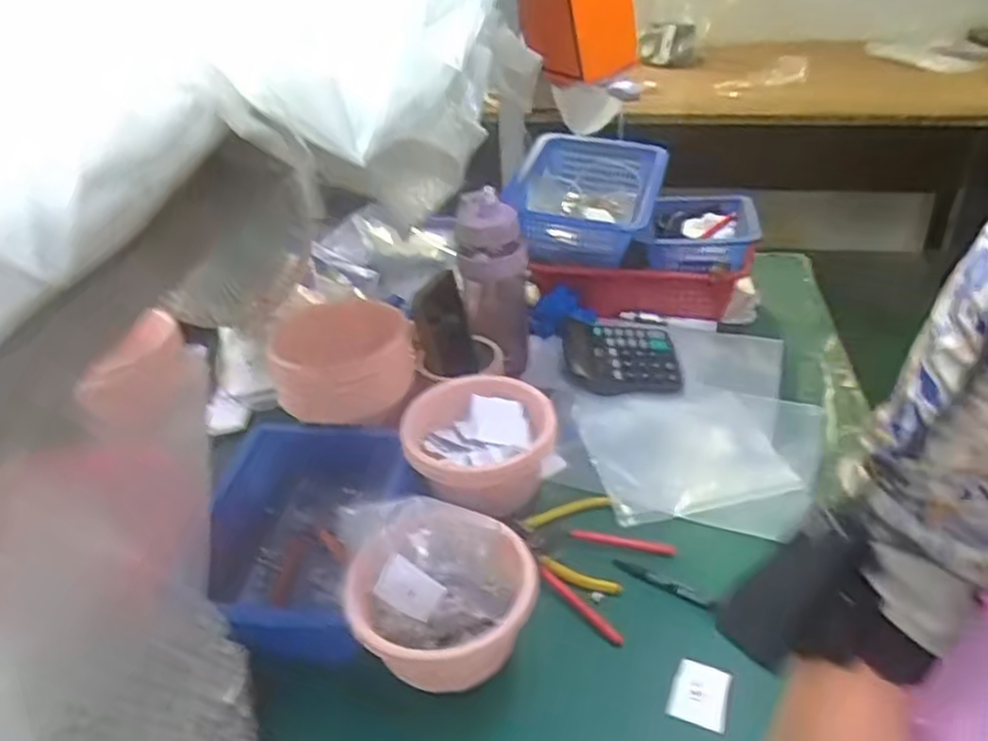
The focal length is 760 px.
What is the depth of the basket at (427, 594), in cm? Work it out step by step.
Opposite edges: (341, 591), (539, 591)
Real size ≈ 16.4 cm
Size in pixels = 539 − 341 = 198 px
Distance = focal length × real size ÷ size in pixels = 760 × 16.4 ÷ 198 = 62.9 cm
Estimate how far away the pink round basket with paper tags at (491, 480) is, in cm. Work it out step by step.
Opposite edges: (398, 436), (557, 436)
Real size ≈ 16.5 cm
Size in pixels = 557 − 398 = 159 px
Distance = focal length × real size ÷ size in pixels = 760 × 16.5 ÷ 159 = 78.9 cm
